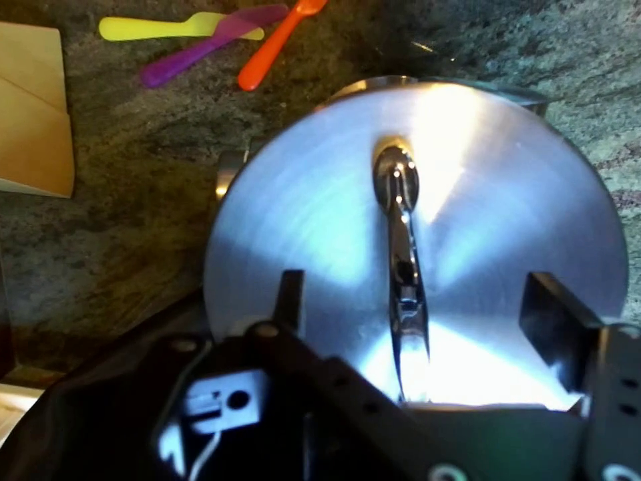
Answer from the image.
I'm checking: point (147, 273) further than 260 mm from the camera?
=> Yep.
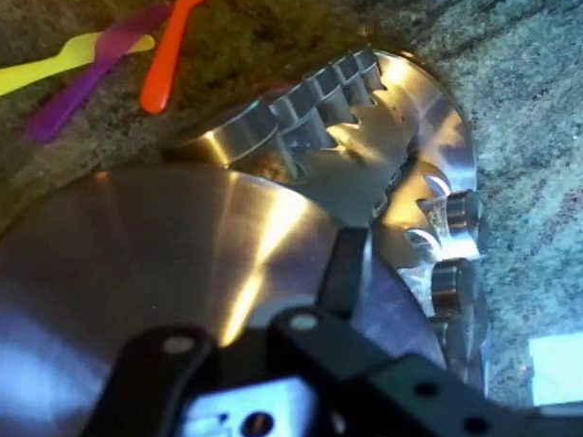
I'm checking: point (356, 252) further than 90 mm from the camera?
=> Yep.
